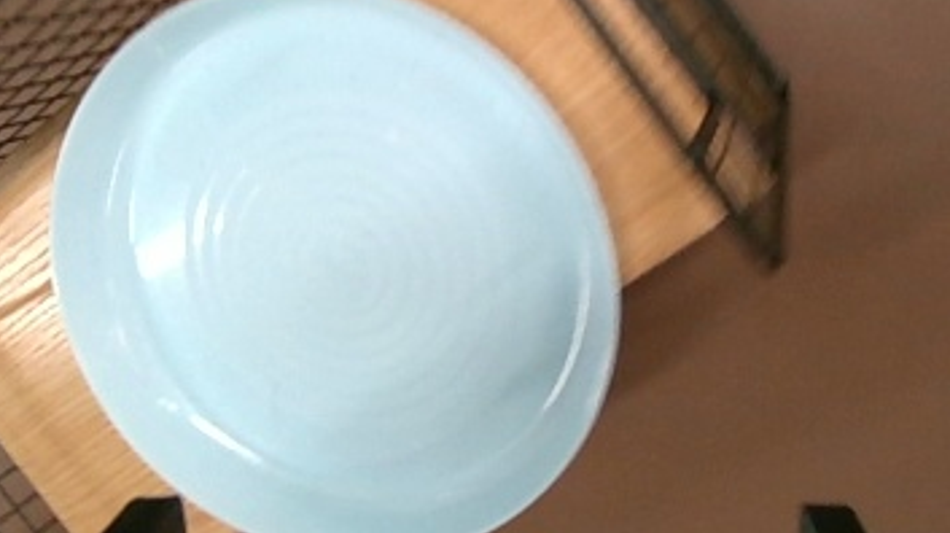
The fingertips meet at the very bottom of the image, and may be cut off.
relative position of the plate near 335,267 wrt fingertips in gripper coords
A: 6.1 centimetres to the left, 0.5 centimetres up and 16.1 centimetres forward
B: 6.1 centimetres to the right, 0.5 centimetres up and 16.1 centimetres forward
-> A
